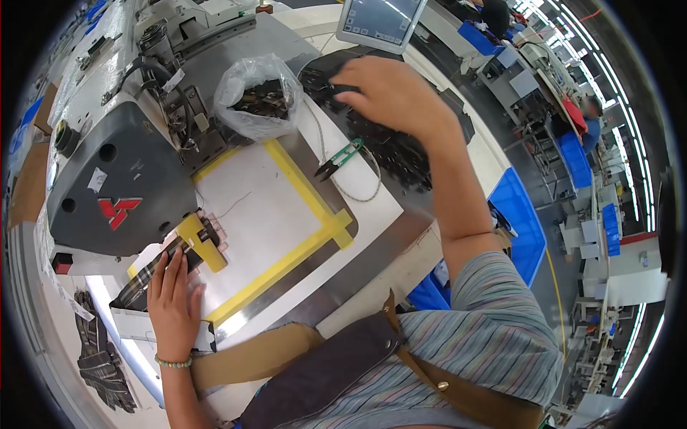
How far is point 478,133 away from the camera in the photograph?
0.477 meters

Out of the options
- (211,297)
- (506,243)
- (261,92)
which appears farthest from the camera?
(506,243)

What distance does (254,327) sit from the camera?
285 mm

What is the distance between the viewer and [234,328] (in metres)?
0.278

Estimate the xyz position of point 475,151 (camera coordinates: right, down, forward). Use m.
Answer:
(0.344, -0.182, 0.460)

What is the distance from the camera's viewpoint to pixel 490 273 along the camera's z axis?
0.713ft

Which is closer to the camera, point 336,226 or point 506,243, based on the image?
point 336,226

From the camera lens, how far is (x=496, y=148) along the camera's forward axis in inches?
19.31

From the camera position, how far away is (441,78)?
482 millimetres

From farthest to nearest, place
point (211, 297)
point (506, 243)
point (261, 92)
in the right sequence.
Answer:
point (506, 243)
point (261, 92)
point (211, 297)

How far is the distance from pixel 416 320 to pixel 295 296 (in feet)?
0.571

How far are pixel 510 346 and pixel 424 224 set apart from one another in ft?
0.906

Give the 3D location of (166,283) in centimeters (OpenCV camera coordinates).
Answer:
(-24.0, 8.5, 22.8)

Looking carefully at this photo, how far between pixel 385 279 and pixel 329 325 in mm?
120

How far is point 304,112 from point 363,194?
18.3 cm

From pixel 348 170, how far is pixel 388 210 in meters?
0.094

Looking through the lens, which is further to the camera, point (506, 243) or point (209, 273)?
point (506, 243)

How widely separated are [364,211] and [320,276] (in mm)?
124

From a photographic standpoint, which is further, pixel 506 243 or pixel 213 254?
pixel 506 243

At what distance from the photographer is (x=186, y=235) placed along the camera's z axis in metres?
0.279

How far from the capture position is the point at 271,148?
335mm

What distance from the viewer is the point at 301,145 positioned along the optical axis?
349mm

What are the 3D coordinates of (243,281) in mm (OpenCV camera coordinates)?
(-141, 85, 294)
